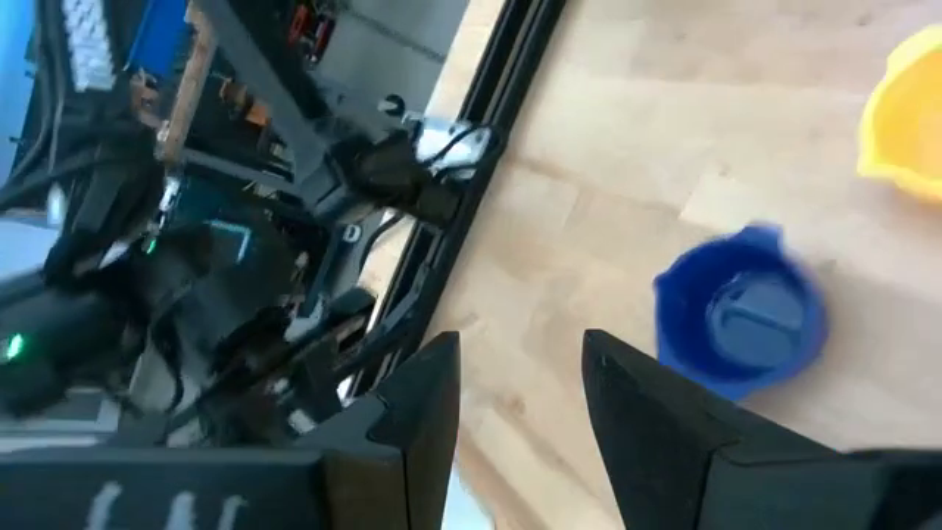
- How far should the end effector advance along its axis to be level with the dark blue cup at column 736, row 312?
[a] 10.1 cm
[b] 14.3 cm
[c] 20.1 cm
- [b]
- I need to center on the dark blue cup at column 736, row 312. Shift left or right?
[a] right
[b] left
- [a]
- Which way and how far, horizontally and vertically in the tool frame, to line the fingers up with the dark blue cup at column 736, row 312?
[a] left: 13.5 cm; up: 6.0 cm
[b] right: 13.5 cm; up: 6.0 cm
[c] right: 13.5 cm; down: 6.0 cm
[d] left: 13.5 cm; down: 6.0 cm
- [c]
